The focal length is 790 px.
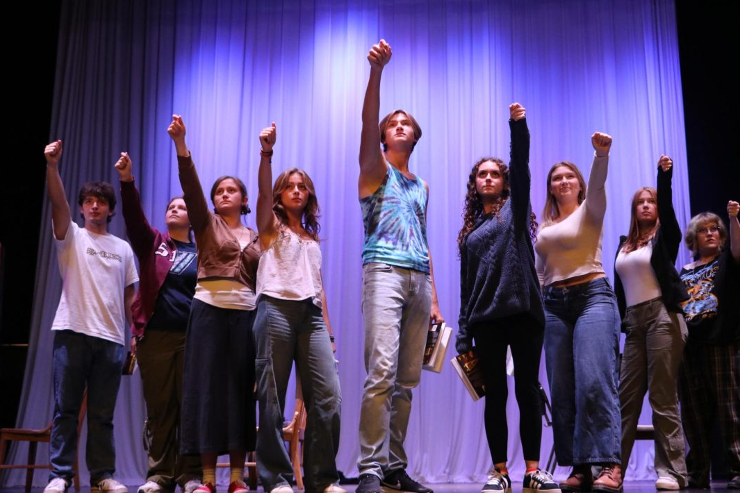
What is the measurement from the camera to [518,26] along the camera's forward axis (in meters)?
5.81

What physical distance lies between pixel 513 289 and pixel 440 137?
10.1 feet

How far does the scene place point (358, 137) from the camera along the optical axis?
5.74 m

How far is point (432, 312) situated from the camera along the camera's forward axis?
2.98m

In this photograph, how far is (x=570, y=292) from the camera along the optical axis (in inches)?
119

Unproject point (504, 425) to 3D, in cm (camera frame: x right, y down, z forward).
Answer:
(47, 63, 277)

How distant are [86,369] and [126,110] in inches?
119

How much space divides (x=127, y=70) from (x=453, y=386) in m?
3.37

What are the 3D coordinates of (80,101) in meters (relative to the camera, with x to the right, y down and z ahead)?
(-2.15, -1.08, 5.95)

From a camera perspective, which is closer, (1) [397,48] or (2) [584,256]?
(2) [584,256]

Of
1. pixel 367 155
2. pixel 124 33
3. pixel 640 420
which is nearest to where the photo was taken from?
pixel 367 155

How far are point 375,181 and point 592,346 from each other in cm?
101

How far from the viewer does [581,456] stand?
114 inches

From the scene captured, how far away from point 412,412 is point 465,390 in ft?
1.32

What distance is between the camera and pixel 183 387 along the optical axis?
2.98m

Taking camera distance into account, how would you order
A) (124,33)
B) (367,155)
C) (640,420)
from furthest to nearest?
1. (124,33)
2. (640,420)
3. (367,155)

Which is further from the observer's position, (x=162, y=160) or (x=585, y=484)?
(x=162, y=160)

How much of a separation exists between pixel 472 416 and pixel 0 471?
2843mm

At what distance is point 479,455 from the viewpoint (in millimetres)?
5167

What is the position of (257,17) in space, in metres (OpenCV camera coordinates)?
(-0.85, -1.73, 6.04)

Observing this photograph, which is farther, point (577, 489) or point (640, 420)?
point (640, 420)

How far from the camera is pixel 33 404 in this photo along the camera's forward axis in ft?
17.6

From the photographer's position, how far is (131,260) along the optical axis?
377 centimetres
